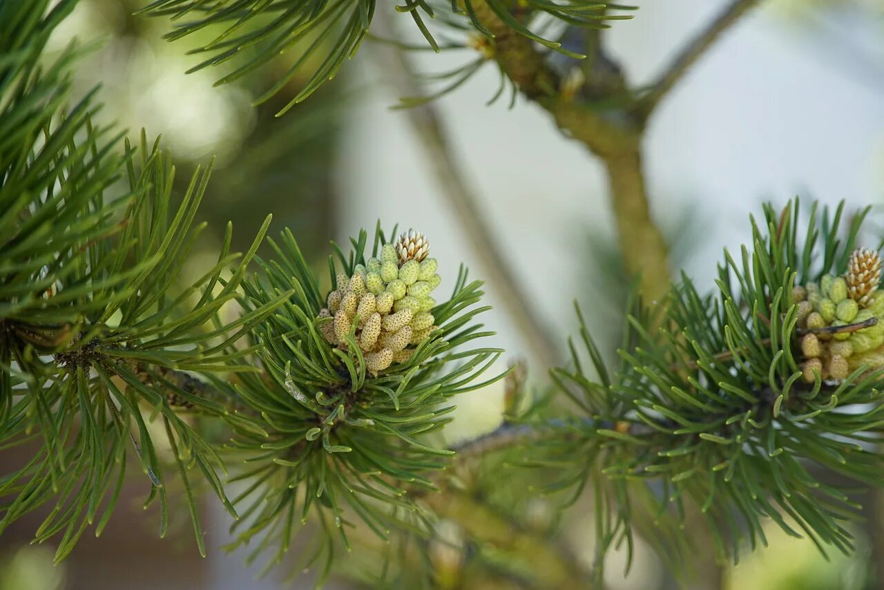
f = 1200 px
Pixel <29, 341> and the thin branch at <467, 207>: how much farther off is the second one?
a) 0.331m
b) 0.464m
a) 0.331m

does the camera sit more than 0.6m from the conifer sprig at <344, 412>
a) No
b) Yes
a) No

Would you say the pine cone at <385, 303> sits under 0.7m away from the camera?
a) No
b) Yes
b) Yes

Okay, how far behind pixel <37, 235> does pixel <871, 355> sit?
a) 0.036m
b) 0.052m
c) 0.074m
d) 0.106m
c) 0.074m

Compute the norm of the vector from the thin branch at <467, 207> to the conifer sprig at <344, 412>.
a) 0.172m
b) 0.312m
b) 0.312m

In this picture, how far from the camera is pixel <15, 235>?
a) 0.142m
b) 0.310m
b) 0.310m

